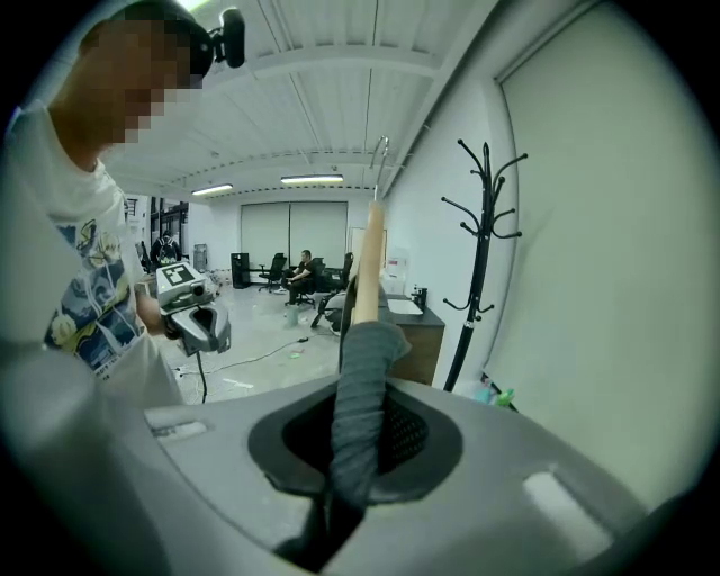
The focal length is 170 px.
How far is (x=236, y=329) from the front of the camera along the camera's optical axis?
2.238 meters

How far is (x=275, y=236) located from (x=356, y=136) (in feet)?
11.370

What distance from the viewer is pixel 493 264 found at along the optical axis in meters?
0.776

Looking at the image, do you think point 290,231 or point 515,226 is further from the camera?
point 290,231

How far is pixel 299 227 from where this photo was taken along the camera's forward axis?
439.4 centimetres

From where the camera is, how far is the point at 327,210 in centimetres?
430.3

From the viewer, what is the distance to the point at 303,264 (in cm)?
344.1

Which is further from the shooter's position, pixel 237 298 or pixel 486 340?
pixel 237 298

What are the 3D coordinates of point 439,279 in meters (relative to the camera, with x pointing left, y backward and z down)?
(-0.673, -1.386, -0.064)

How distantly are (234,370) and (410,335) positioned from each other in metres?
1.750

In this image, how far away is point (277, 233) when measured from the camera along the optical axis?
4.399m

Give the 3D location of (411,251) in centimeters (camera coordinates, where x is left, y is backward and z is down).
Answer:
(-67.8, -222.0, -48.2)

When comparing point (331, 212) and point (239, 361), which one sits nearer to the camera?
point (239, 361)

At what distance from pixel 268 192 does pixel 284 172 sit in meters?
1.434

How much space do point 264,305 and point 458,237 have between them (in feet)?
11.695

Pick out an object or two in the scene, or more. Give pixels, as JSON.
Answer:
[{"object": "grey fabric", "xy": [358, 383]}, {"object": "hanger", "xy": [368, 242]}]

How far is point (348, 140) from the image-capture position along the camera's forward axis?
207.9 centimetres

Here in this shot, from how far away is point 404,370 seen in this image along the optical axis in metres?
1.261
